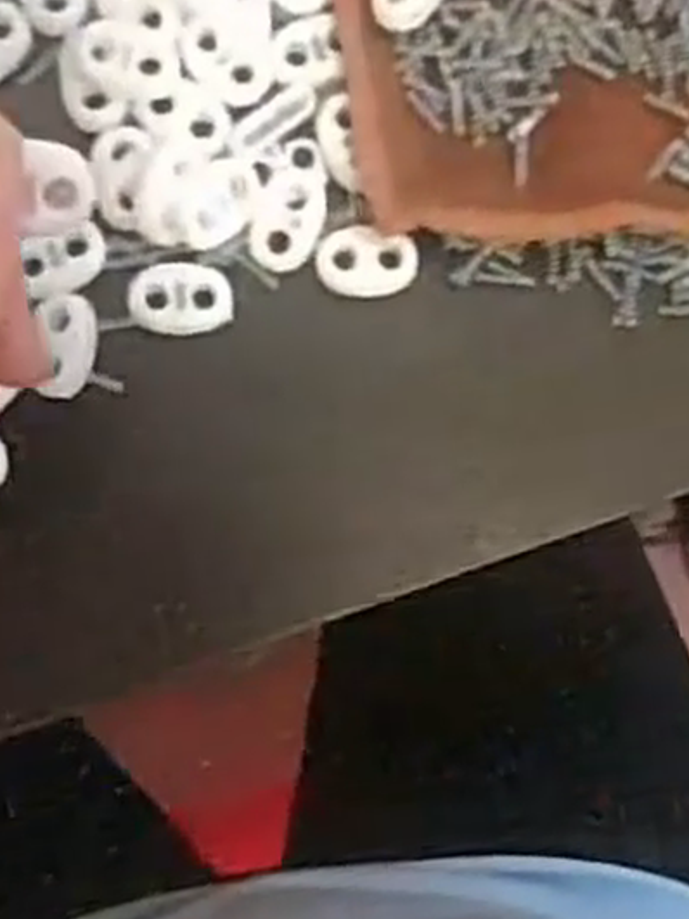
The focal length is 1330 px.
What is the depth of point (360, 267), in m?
0.296
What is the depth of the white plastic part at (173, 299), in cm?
29.3
